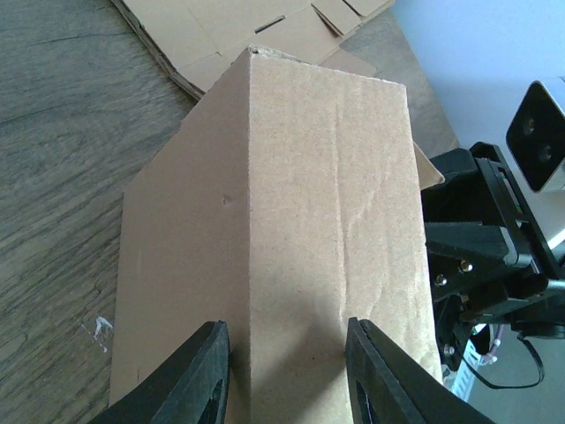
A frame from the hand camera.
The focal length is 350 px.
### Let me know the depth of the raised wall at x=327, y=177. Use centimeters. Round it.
10 centimeters

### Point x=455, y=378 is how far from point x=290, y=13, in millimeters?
511 millimeters

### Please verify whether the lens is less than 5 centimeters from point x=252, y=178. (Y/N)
N

